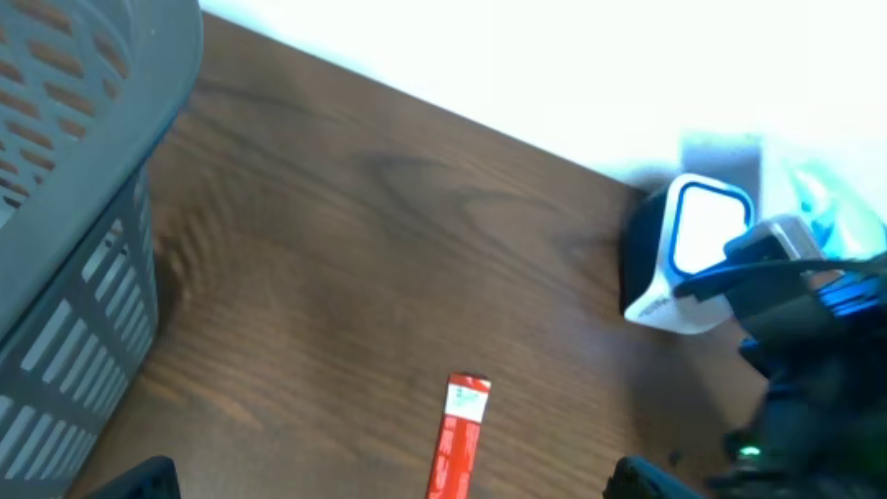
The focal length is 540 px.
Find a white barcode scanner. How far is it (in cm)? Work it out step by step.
Location: (695, 214)
Edge pixels: (665, 328), (700, 176)
Size in the image = sqrt((700 - 665)^2 + (328 - 176)^2) = 156 px
Actual size ≈ 13.8 cm
Depth = focal length * actual size / size in the image = 540 * 13.8 / 156 = 47.8 cm
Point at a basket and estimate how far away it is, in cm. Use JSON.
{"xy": [23, 91], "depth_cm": 24.8}
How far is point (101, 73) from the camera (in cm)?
21.6
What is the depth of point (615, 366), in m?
0.478
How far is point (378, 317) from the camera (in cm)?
44.1
